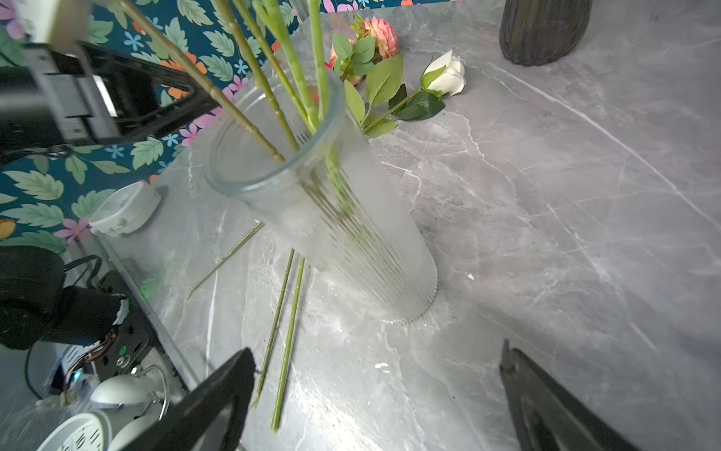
In the camera image, which side of the hand is the vase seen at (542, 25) on: right or left? right
In terms of horizontal position, is the white rose to the right of the gripper? Yes.
do the fingertips undershoot the white rose when the gripper goes 30 in forward? No.
down or up in the image to keep the gripper away from the white rose? down
